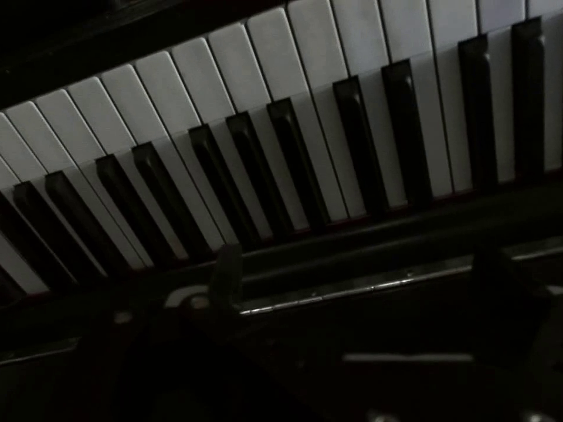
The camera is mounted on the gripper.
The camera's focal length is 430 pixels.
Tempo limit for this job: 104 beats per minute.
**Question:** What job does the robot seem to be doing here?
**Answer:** It seems to be reaching toward a keyboard instrument, perhaps to press its keys.

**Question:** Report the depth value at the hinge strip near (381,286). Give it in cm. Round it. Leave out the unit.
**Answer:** 27

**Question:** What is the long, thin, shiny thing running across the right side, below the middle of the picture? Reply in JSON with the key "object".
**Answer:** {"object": "metal strip that looks like a hinge"}

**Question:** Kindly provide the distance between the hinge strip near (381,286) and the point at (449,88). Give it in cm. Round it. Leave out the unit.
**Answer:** 12

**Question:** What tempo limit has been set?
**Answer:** The tempo limit is 104 beats per minute.

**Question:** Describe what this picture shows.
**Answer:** A dim, tilted view shows a row of black and white keys running across the upper part, with dark surfaces and a thin shiny metal strip below them.

